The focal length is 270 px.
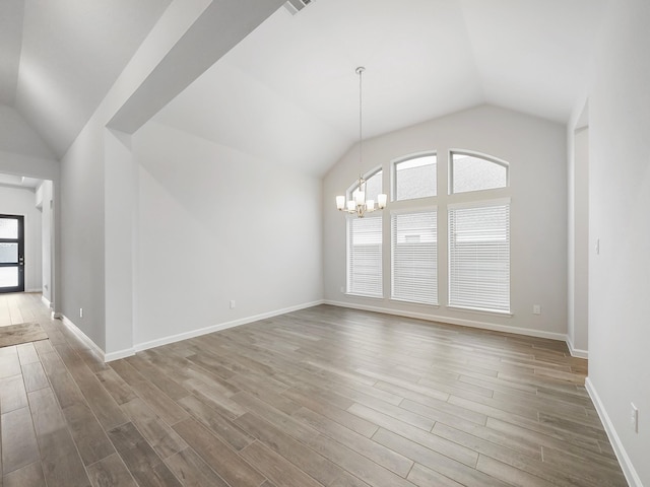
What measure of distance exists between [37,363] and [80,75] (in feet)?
10.9

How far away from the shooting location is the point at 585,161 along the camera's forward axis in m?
3.28

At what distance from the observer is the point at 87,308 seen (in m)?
3.78

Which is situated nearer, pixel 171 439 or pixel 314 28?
pixel 171 439

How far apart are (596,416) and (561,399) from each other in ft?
0.83

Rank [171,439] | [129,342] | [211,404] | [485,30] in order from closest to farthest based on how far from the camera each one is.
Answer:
[171,439] → [211,404] → [485,30] → [129,342]

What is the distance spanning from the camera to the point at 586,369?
293cm

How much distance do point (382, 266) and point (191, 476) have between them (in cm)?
464

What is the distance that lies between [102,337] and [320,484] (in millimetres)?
3225

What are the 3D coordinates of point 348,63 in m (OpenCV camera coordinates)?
(0.30, -2.28, 3.46)

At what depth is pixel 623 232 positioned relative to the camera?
1.74 metres

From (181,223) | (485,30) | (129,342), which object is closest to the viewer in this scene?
(485,30)

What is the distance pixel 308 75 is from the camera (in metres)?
3.70

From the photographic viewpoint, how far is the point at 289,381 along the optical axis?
2.73m

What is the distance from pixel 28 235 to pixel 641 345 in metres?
13.0

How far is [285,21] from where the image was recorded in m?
2.81

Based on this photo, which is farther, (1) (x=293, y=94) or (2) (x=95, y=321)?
(1) (x=293, y=94)

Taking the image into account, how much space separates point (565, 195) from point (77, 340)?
732 centimetres

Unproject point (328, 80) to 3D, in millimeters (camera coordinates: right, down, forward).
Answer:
(50, -2275, 3822)

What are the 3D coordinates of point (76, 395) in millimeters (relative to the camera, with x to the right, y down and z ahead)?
(-2272, 1389, 2506)

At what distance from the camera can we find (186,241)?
4078 mm

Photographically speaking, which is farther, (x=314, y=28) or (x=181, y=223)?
(x=181, y=223)

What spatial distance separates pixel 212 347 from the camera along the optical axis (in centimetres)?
368
